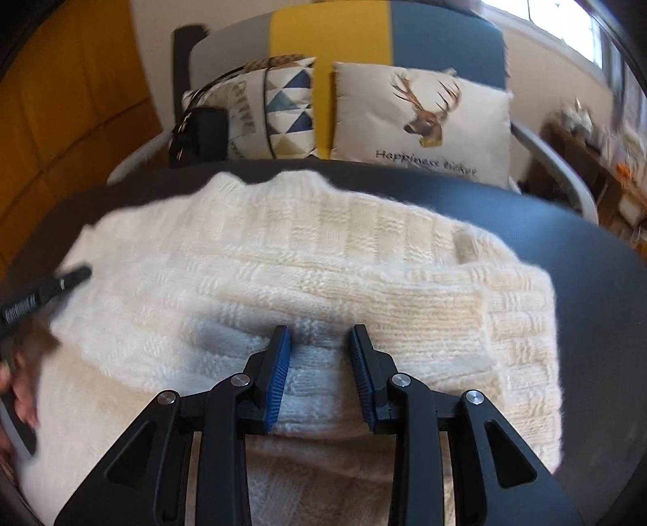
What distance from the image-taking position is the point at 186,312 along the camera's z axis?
12.5cm

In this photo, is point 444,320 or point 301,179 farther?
point 301,179

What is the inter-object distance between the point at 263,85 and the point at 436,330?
72.4cm

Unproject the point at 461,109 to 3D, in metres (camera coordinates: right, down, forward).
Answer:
(0.360, -0.404, 0.452)

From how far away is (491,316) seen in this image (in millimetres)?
109

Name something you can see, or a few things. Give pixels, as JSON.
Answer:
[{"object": "patchwork armchair", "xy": [344, 36]}]

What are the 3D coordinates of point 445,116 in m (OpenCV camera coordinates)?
(0.311, -0.379, 0.470)

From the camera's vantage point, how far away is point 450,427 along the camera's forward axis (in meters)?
0.062

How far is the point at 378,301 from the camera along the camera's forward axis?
0.121m

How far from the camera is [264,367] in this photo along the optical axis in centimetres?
8.5

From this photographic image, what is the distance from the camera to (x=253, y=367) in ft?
0.288

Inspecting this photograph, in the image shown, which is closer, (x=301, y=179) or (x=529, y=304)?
(x=529, y=304)

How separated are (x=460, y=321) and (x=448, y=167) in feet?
1.900

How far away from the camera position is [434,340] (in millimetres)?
107

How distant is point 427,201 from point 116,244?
31.5 cm

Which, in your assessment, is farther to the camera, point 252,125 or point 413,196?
point 252,125

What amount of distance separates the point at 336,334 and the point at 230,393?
6.0 centimetres

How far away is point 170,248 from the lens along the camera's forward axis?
0.563ft
